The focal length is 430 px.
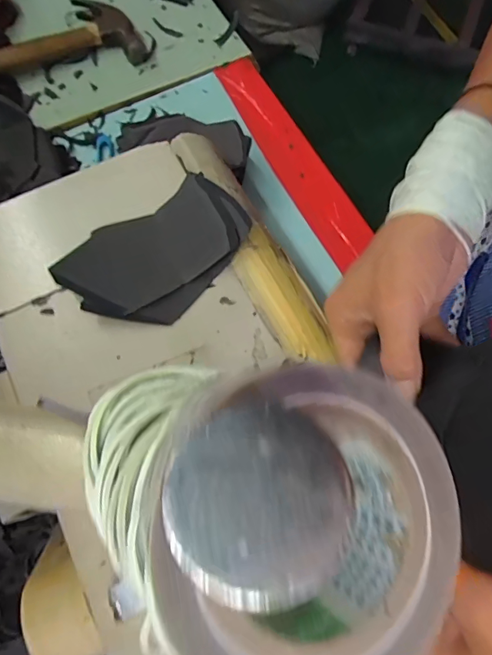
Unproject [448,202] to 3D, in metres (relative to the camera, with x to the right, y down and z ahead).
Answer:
(0.116, -0.072, 0.249)

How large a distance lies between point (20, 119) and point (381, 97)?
1295mm

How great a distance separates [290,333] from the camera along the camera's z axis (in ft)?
0.99

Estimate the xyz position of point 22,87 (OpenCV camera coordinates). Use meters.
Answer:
(-0.295, -0.315, 0.570)

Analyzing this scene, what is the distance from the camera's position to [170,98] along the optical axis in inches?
22.52

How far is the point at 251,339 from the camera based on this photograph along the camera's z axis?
0.30 metres

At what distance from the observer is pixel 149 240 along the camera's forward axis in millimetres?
325

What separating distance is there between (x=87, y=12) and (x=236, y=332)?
0.59 m

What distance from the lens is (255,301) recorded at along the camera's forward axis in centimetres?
31.1

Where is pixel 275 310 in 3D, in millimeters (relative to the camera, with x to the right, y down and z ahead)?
(21, -12, 309)

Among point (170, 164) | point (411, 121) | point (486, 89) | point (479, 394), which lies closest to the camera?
point (479, 394)

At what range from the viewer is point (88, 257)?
1.028 feet

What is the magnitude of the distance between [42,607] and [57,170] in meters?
0.44

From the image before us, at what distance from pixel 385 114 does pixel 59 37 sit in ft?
3.83

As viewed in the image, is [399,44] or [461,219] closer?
[461,219]

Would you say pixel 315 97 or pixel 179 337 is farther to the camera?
pixel 315 97

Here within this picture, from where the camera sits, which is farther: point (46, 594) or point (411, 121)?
point (411, 121)

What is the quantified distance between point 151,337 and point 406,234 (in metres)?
0.18

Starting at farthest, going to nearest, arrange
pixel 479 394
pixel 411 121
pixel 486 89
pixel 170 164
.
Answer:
pixel 411 121 > pixel 170 164 > pixel 486 89 > pixel 479 394

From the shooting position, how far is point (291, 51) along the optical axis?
1621 mm

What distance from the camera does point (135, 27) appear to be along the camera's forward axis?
1.940 ft

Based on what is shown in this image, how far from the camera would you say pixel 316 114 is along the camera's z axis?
1.49 m

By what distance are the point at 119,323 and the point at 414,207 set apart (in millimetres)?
203
